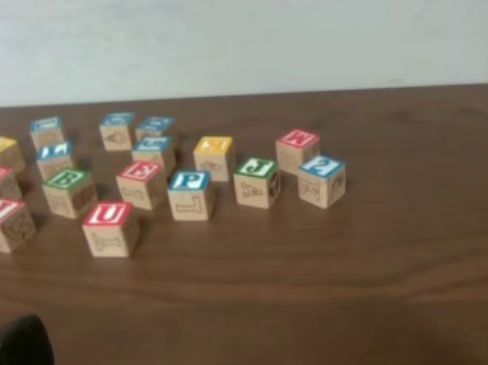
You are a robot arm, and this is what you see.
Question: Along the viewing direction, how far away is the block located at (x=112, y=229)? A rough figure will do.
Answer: 0.36 m

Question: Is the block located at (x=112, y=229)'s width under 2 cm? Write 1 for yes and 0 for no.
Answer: 0

